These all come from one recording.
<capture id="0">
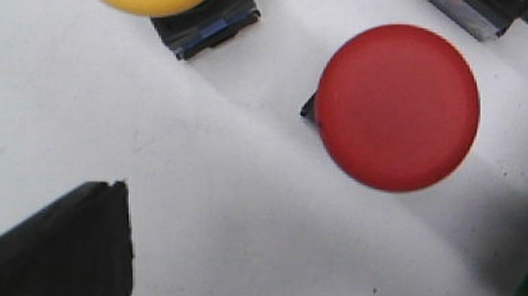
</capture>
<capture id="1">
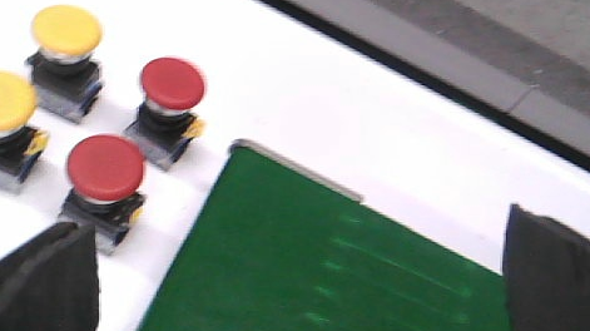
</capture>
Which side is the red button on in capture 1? Left.
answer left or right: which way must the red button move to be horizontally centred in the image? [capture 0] Left.
